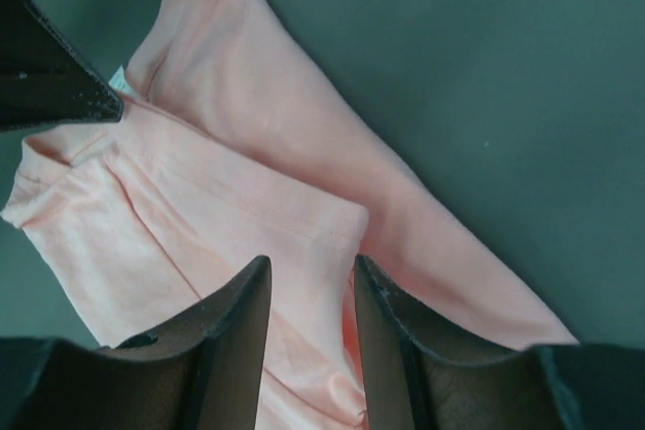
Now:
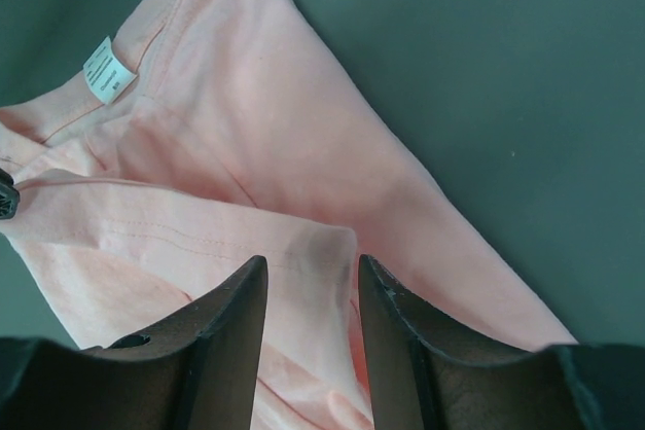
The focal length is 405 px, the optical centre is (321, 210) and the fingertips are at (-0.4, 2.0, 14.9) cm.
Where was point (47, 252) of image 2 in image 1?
[73, 261]
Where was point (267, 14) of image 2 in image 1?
[257, 34]
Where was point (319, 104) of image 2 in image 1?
[306, 110]
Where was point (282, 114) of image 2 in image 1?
[275, 122]
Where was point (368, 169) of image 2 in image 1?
[355, 166]
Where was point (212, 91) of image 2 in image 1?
[212, 105]
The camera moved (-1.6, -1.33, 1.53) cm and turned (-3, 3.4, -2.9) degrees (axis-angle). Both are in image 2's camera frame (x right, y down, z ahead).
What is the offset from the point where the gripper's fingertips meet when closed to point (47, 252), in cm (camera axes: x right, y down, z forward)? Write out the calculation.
In image 1: (73, 261)
Lens distortion: small
Without the rotation = (73, 261) rotated by (3, -3.4, 2.9) degrees = (38, 228)
Disparity in y = 228 − 252 = -24 px
Pixels from centre = 228 − 210 = 18 px
Depth = (focal length × move down − pixels from centre × move ahead) ÷ disparity = (405 × (-1.33) − 18 × 1.53) ÷ (-24) = (-538.65 − 27.54) ÷ (-24) = -566.19 ÷ (-24) = 23.6 cm
Right of the camera ≈ -16.2 cm
Down from the camera ≈ 2.5 cm
From the fingertips = (right, down, depth) − fingertips = (-16.2, 2.5, 23.6) − (-0.4, 2.0, 14.9) = (-15.8, 0.5, 8.7) cm
Would closing now pinch that exact spot? no
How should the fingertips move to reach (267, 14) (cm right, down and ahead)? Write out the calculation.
In image 1: (257, 34)
Lens distortion: small
Without the rotation = (257, 34) rotated by (3, -3.4, 2.9) degrees = (240, 2)
Disparity in x = 240 − 267 = -27 px
Pixels from centre = 240 − 321 = -81 px
Depth = (focal length × move right − pixels from centre × move ahead) ÷ disparity = (405 × (-1.6) − (-81) × 1.53) ÷ (-27) = (-648 − (-123.93)) ÷ (-27) = -524.07 ÷ (-27) = 19.4 cm
Right of the camera = (x − centre x) × depth ÷ focal length = (267 − 321) × 19.4 ÷ 405 = -2.6 cm
Down from the camera = (y − centre y) × depth ÷ focal length = (14 − 210) × 19.4 ÷ 405 = -9.4 cm
From the fingertips = (right, down, depth) − fingertips = (-2.6, -9.4, 19.4) − (-0.4, 2.0, 14.9) = (-2.2, -11.4, 4.5) cm
Would closing now pinch that exact spot? no
